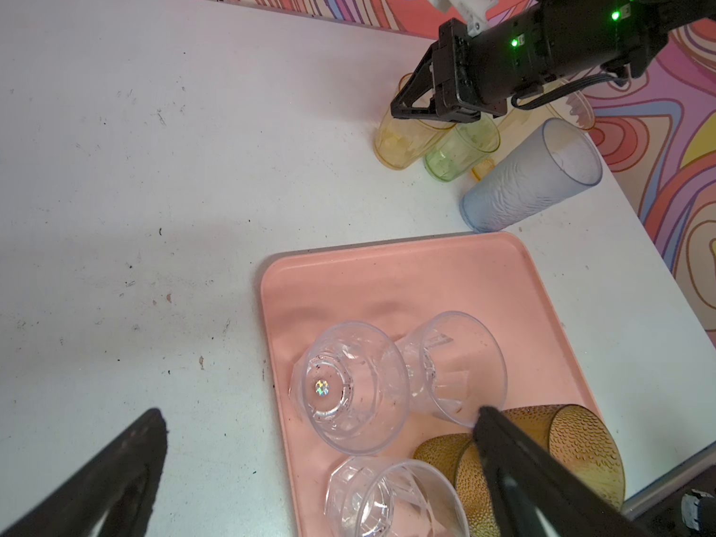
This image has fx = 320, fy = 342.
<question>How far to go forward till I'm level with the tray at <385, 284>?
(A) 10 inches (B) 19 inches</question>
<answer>(A)</answer>
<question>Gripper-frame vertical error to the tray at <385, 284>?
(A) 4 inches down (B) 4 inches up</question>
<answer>(A)</answer>
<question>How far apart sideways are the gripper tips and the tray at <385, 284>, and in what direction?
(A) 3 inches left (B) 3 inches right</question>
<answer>(B)</answer>
